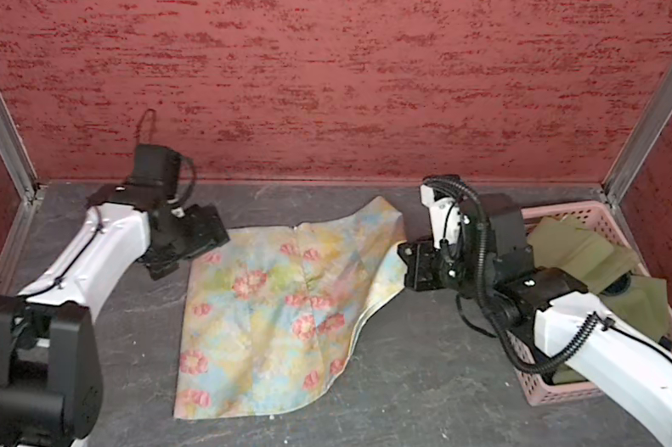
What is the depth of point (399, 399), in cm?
95.1
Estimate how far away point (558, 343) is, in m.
0.603
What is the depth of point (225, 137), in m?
1.191
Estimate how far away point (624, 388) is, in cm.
53.4
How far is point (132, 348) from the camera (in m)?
1.002
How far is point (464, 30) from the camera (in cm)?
100.4
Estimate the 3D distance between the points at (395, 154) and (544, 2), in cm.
37.6
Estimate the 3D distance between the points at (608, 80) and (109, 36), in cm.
86.9
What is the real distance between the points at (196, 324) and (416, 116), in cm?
54.9
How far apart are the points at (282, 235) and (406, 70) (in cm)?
36.8
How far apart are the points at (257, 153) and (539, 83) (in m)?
0.533
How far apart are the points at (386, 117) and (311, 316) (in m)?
0.403
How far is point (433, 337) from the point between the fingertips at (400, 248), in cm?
21.5
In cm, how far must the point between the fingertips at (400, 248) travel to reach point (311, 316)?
22.1
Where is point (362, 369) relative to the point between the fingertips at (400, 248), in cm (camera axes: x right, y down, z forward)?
-4.4, 19.4, 10.1
